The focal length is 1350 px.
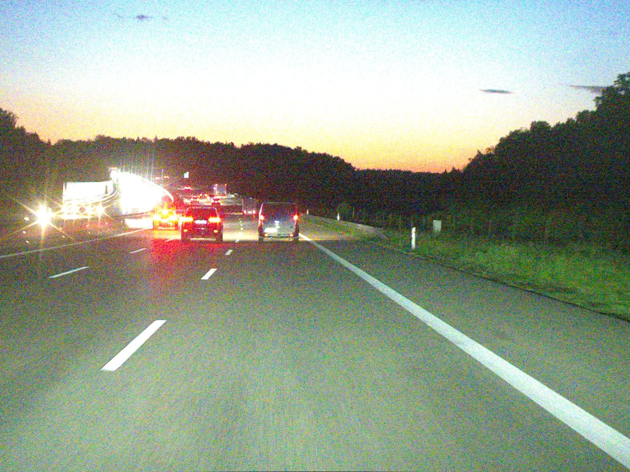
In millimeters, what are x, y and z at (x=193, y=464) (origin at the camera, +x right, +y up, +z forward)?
(-752, -1410, 8371)

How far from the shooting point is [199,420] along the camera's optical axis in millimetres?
10039

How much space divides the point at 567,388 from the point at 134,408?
4093mm

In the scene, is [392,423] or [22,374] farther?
[22,374]

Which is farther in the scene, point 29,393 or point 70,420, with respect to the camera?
point 29,393

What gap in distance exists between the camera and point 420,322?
64.4 feet

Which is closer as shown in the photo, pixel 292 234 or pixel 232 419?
pixel 232 419

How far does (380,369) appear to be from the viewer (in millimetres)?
13870

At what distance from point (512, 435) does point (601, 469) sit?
4.00 feet

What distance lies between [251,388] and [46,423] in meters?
2.57

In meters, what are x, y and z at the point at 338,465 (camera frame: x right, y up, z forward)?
(0.14, -1.41, 8.34)

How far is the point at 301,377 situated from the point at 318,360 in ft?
4.79

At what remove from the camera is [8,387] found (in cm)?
1179

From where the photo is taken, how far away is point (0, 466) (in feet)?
27.0

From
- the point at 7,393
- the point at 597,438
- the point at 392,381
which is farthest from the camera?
the point at 392,381

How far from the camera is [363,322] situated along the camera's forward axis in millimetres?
19613

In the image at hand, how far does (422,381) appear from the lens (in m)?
12.7

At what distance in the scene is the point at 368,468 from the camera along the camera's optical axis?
8262 mm

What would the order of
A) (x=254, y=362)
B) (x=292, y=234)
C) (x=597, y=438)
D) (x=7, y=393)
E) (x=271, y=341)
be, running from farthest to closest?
(x=292, y=234)
(x=271, y=341)
(x=254, y=362)
(x=7, y=393)
(x=597, y=438)

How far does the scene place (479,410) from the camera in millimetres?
10894

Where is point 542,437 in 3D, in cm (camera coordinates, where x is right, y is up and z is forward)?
(161, -142, 958)

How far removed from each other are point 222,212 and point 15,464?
5384 centimetres

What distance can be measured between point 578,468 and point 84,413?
3915mm
